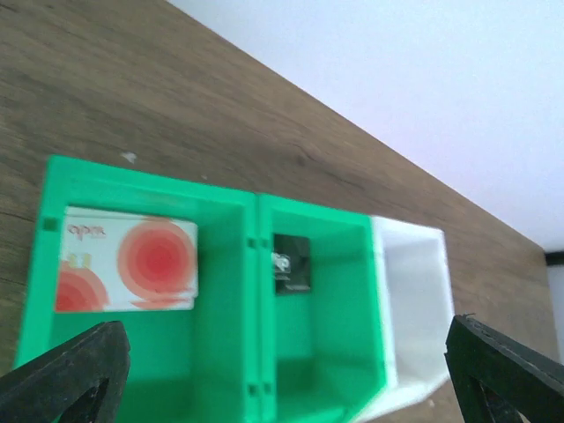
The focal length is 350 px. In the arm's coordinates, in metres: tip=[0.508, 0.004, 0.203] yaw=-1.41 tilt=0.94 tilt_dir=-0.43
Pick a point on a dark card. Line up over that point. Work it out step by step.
Dark card: pixel (291, 255)
Spot straight below the gripper: (123, 330)
Gap right in the picture ≈ 0.139 m
Gap up in the picture ≈ 0.066 m
Picture right, in the arm's axes = (cos(yaw), sin(yaw)) = (cos(-1.41), sin(-1.41)) = (0.160, -0.987)
Picture up, in the arm's axes = (-sin(yaw), cos(yaw)) = (0.987, 0.160)
Move = gap right × picture right + gap up × picture up = 0.139 × (0.160, -0.987) + 0.066 × (0.987, 0.160) = (0.087, -0.127) m
Target = tip + move = (0.508, 0.004) + (0.087, -0.127) = (0.595, -0.123) m
Distance to move = √(0.087² + (-0.127)²) = 0.154 m
Lined up already (within 0.02 m)? 0.154 ≥ 0.02, so no
